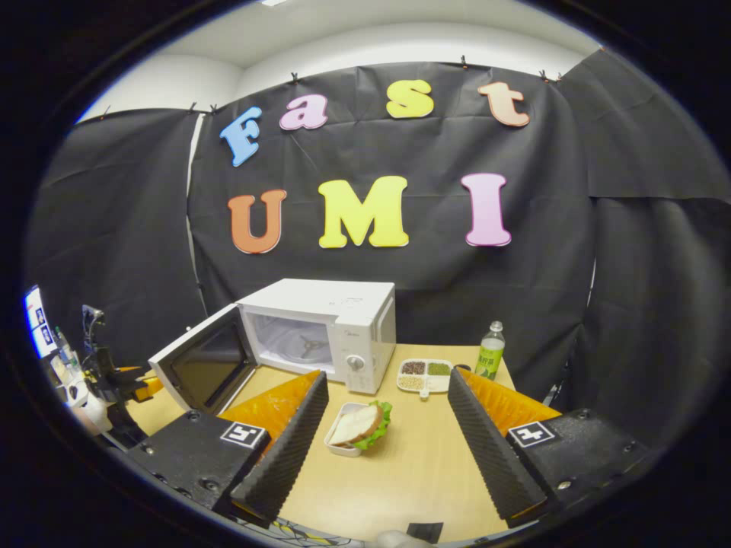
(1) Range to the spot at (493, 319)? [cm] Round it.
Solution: 84
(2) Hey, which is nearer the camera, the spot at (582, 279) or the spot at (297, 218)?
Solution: spot at (582, 279)
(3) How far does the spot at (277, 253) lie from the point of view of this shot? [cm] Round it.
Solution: 104
